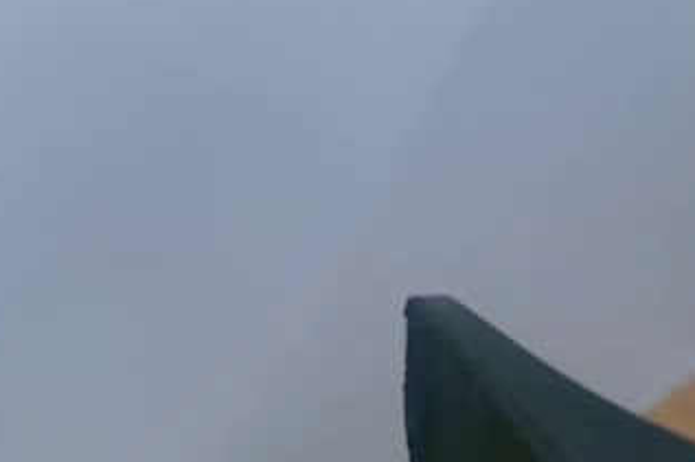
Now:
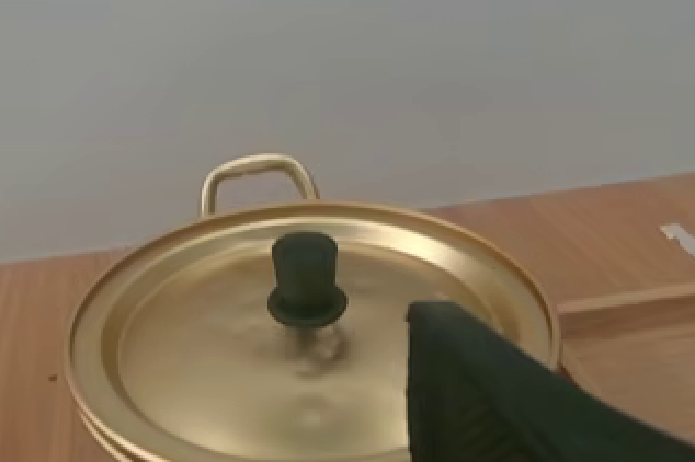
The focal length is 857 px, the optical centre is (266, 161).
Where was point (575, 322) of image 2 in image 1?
out of view
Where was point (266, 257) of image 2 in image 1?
out of view
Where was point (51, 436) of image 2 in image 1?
out of view
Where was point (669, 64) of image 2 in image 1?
hidden
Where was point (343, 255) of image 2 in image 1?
out of view
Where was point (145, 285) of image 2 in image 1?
out of view
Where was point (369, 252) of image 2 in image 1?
out of view
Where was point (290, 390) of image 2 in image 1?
out of view
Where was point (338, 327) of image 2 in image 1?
out of view
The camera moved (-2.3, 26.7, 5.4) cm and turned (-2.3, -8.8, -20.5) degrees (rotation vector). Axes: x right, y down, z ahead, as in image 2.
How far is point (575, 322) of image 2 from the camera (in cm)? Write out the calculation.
Same point in image 1: out of view, so can't triangulate
Depth ≈ 37.9 cm
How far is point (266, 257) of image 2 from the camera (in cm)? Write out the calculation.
Same point in image 1: out of view, so can't triangulate
Depth ≈ 35.2 cm
